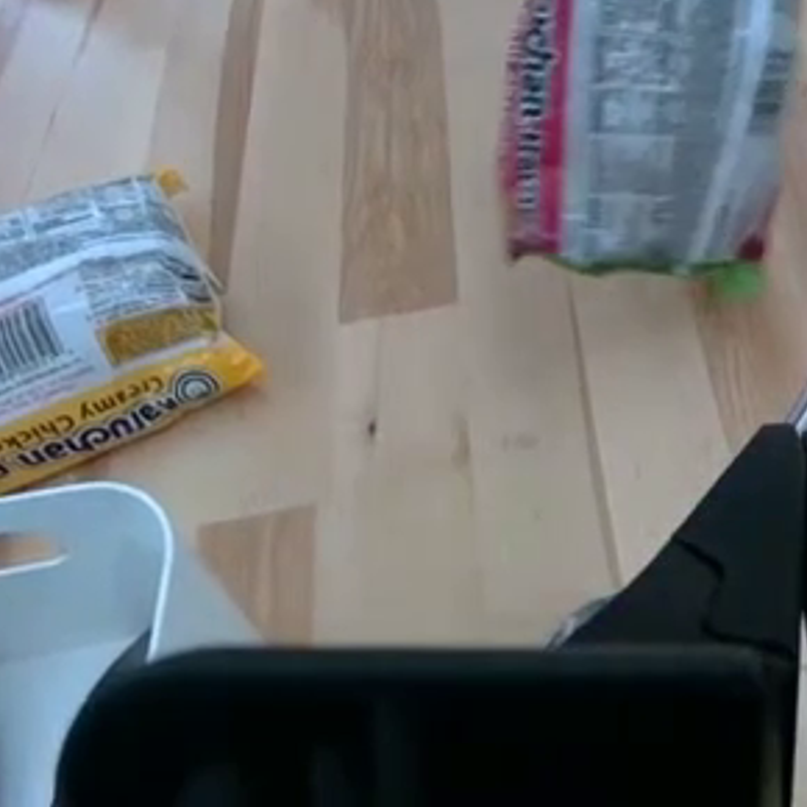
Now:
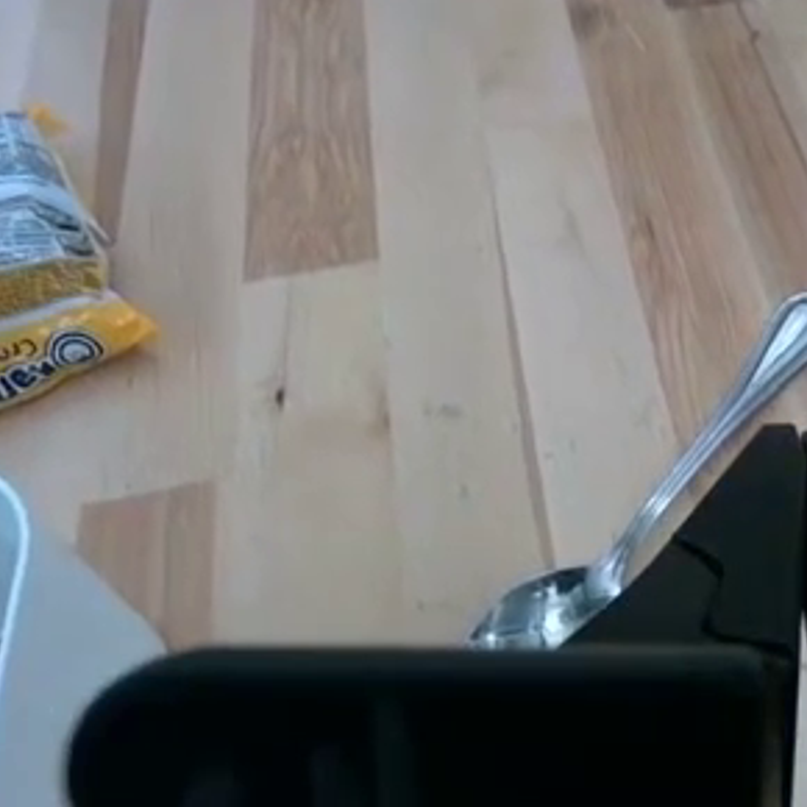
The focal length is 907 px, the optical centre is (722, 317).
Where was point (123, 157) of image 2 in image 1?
[233, 213]
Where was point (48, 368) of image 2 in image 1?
[172, 403]
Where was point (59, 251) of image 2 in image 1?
[183, 298]
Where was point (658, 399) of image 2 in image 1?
[716, 431]
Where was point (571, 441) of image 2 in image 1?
[637, 470]
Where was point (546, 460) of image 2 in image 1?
[614, 488]
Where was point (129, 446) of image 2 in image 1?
[240, 474]
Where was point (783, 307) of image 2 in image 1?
out of view
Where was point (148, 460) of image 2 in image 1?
[257, 486]
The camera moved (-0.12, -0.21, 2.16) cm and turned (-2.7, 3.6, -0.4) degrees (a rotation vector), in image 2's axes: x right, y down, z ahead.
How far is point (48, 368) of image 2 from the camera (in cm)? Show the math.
In image 1: (172, 403)
Lens distortion: small
With the camera's turn undone = (172, 403) rotated by (2.7, -3.6, 0.4) degrees = (92, 359)
Parallax in x = 92 - 48 = 44 px
Pixels from centre = 92 - 722 = -630 px
Depth = (focal length · move right - pixels from centre · move ahead) / parallax = (907 · (-0.12) - (-630) · 2.16) / 44 = (-108.84 - (-1360.8)) / 44 = 1251.96 / 44 = 28.5 cm
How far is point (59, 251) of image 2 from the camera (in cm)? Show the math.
In image 1: (183, 298)
Lens distortion: small
With the camera's turn undone = (183, 298) rotated by (2.7, -3.6, 0.4) degrees = (102, 249)
Parallax in x = 102 - 59 = 43 px
Pixels from centre = 102 - 722 = -620 px
Depth = (focal length · move right - pixels from centre · move ahead) / parallax = (907 · (-0.12) - (-620) · 2.16) / 43 = (-108.84 - (-1339.2)) / 43 = 1230.36 / 43 = 28.6 cm
